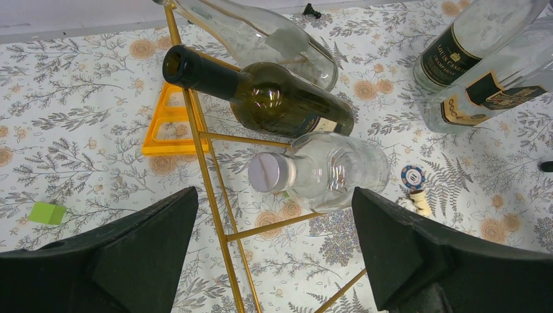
### Which way should a virtual pan shift the view, left or right, so that the orange triangle drifts toward the centre?
A. left B. right
A

### To stop the dark green wine bottle near (280, 101) from being pushed sideways into the orange triangle, which side of the dark green wine bottle near (280, 101) should a stopper go on, right or left, as the camera sees it?
A. left B. right
A

### Would sliding the poker chip near (413, 176) a little rightward in the image bring it nearer to the dark green wine bottle near (280, 101)?
A. no B. yes
A

### Were the green cube near (45, 212) and the poker chip near (413, 176) swapped, would the camera then see the green cube near (45, 212) to the left or right of the poker chip near (413, 176)?
A. left B. right
B

### Using screen coordinates where y increases downward, is the dy needed to move a cursor from the orange triangle to the poker chip near (413, 176) negative or positive?
A. positive B. negative
A

